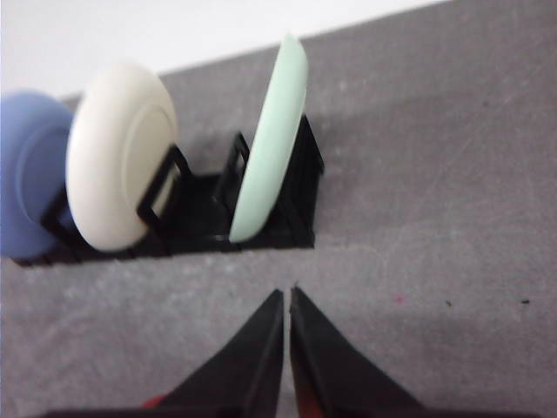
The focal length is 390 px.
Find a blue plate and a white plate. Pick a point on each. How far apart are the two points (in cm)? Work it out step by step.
Blue plate: at (36, 119), depth ~ 41.8 cm
White plate: at (124, 130), depth ~ 35.3 cm
Gap across the image ~ 12.3 cm
Depth gap = 41.8 - 35.3 = 6.5 cm
Total distance = sqrt(gap across the image**2 + depth gap**2) = sqrt(12.3**2 + 6.5**2) = 13.9 cm
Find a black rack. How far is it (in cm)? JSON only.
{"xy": [194, 224], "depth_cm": 45.9}
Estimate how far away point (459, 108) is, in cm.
44.7
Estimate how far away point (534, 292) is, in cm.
29.2
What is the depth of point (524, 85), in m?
0.436
